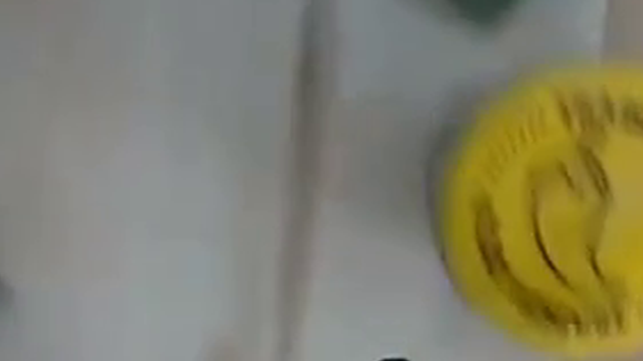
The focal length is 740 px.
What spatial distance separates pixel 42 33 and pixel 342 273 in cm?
10.6

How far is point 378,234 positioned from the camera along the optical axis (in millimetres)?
224

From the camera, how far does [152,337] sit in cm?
23.3

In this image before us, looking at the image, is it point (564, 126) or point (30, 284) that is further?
point (30, 284)

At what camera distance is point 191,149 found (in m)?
0.23

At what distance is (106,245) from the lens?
0.23 meters

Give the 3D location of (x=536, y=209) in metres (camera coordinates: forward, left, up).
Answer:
(0.112, -0.033, -0.004)

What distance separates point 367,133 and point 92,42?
0.08m

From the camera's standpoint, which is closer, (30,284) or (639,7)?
(639,7)

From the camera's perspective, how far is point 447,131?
0.22 metres

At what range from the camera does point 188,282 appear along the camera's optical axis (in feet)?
0.76

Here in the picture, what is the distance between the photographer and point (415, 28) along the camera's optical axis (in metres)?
0.22

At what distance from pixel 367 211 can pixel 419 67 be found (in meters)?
0.04

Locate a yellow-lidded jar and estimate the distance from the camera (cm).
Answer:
[586,211], 11.1 cm

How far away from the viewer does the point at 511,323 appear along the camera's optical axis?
11.4cm

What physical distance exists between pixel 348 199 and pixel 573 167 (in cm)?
11.8

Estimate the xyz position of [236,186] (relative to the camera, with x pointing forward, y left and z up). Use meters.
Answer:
(0.229, 0.023, -0.002)

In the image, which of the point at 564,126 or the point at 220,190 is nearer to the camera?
the point at 564,126
